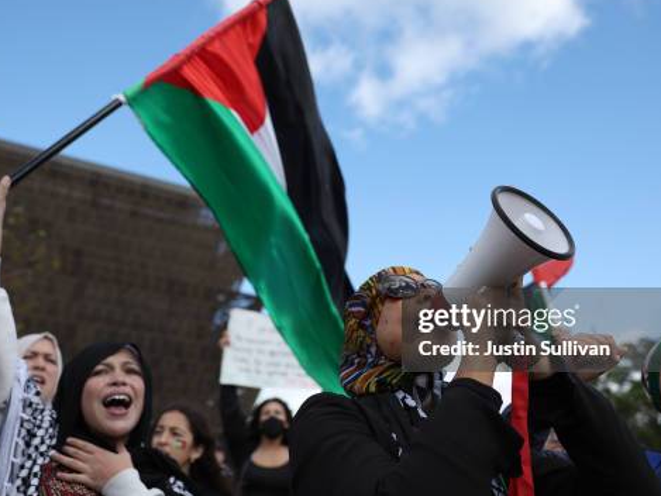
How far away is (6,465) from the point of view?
8.43 feet

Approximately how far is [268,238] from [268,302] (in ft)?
1.28

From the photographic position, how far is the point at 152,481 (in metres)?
2.75

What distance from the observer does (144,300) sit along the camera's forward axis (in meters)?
22.9

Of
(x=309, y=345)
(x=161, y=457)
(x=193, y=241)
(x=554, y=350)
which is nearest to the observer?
(x=554, y=350)

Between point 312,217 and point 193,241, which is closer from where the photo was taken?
point 312,217

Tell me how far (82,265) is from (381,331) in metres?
21.5

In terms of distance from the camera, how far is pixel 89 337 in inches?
851

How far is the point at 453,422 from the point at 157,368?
20.9 metres

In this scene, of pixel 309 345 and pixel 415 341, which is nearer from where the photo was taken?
pixel 415 341

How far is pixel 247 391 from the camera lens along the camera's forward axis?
21672 millimetres

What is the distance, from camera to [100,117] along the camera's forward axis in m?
4.21

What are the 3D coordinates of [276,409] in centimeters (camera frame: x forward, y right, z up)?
(533, -33, -100)

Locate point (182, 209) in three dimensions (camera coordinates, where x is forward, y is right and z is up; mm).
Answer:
(24005, -4149, 1087)

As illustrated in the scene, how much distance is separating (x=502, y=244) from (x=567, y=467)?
0.68 meters

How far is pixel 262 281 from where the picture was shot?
4930mm

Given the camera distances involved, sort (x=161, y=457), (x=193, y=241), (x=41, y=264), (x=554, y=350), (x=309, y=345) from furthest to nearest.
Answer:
(x=193, y=241)
(x=41, y=264)
(x=309, y=345)
(x=161, y=457)
(x=554, y=350)

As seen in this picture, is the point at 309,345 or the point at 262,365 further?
the point at 262,365

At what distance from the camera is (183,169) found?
4677mm

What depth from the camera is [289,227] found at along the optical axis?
5110 mm

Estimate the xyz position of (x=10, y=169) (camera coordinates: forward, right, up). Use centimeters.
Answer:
(2176, -815, 199)

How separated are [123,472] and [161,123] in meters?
2.49

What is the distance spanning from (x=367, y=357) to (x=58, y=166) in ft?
71.9
